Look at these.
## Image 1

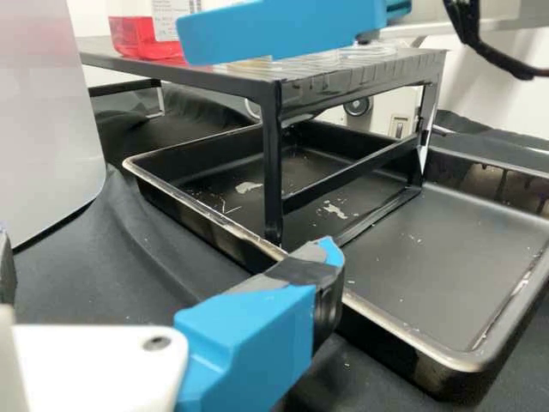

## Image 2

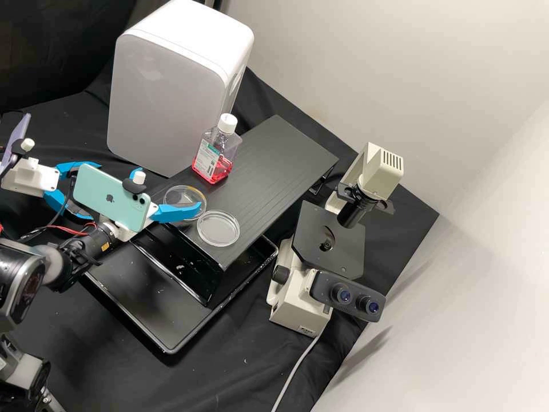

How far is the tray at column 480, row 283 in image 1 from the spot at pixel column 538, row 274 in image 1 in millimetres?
63 mm

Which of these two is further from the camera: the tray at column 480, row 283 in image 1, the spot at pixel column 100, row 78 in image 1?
the spot at pixel column 100, row 78 in image 1

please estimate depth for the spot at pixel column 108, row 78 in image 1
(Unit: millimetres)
744 mm

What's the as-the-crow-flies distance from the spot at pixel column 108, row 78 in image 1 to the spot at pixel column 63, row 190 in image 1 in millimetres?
453 mm

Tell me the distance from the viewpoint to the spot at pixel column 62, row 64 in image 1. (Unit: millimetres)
348 mm

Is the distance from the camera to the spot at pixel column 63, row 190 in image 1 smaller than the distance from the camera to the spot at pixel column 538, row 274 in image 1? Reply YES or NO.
NO

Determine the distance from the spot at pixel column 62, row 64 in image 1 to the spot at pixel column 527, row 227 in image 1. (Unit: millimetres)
446 mm

